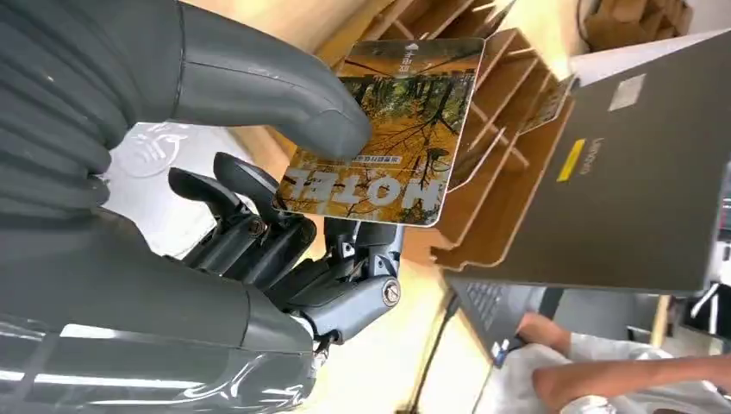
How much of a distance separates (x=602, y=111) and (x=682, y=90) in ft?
0.267

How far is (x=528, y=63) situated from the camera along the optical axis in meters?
0.324

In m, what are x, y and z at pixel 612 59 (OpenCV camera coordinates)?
(0.448, -0.275, 0.672)

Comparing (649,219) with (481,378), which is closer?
(649,219)

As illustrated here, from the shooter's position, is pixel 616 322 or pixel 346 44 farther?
pixel 616 322

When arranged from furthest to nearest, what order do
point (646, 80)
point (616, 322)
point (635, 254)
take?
1. point (616, 322)
2. point (646, 80)
3. point (635, 254)

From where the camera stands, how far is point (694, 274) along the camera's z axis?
9.96 inches

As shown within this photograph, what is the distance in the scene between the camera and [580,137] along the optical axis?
45.8cm

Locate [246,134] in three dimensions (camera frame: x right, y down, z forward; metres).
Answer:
(-0.084, -0.053, 0.262)

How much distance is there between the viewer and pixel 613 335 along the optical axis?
8.071ft

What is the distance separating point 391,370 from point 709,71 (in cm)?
46.3

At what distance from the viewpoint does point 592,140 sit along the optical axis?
43.6cm

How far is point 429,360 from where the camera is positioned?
448 millimetres

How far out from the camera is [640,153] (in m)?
0.369

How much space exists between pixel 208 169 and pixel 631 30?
87.8cm

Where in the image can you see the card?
(387,129)

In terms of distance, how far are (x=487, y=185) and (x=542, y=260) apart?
0.133 metres

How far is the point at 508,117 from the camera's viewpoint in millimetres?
318
